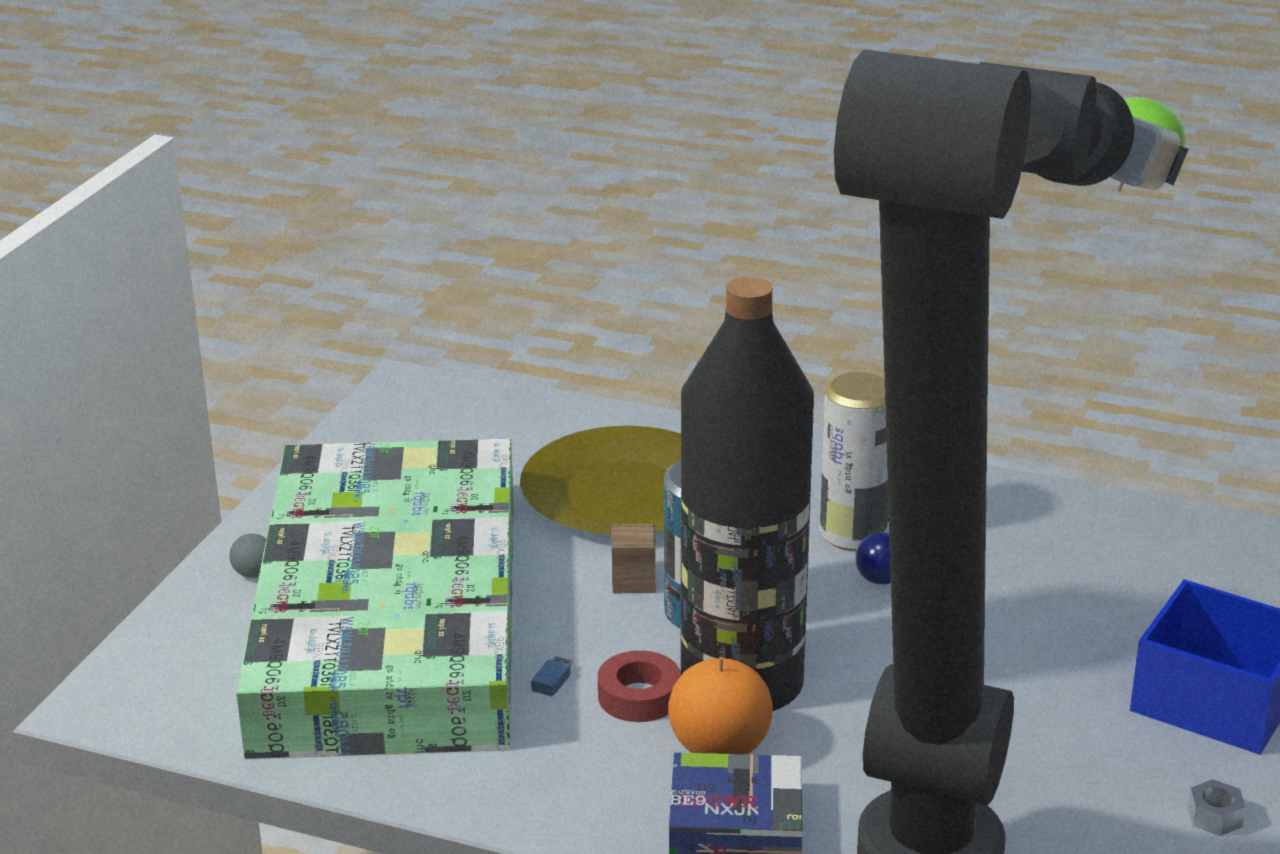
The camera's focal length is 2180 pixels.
Tell which is farther away: the surface at (x=350, y=520) or the nut at (x=1216, y=807).
A. the surface at (x=350, y=520)
B. the nut at (x=1216, y=807)
A
How far into the scene is the bin at (x=1207, y=683), counting from the camera?
A. 1.47 m
B. 3.07 m
C. 0.71 m
A
How far is the box at (x=735, y=804) from me, looking through this camera?
A. 2.58 m
B. 0.75 m
C. 1.39 m
D. 4.76 m
C
In terms of distance from the camera, by what margin does the surface at (x=806, y=547) exceed the surface at (x=876, y=141)?
A. 0.96 m
B. 0.49 m
B
